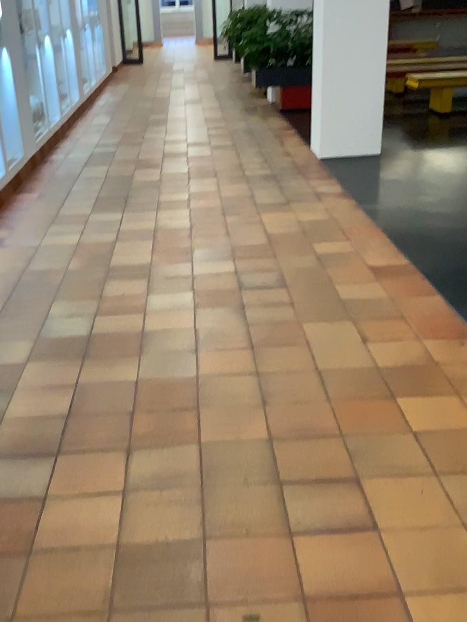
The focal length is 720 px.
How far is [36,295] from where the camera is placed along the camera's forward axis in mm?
3902

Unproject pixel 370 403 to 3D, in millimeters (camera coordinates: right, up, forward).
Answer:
(525, -354, 2767)

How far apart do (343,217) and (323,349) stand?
186 centimetres

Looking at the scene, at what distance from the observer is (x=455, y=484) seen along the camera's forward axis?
2283 mm

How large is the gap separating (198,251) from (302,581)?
2733mm

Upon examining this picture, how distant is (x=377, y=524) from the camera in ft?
6.87

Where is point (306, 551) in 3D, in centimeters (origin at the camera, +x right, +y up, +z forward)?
(20, -67, 200)

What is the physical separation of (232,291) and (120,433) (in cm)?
139

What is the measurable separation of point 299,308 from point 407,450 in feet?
4.16

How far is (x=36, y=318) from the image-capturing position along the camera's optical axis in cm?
364

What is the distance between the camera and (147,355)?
10.5 ft

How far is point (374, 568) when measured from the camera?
6.37 ft

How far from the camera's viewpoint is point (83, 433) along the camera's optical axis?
2619 mm

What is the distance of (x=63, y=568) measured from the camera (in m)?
1.97

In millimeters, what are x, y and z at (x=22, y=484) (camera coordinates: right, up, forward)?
(-700, -575, 2351)

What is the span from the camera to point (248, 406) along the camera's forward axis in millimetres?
2749
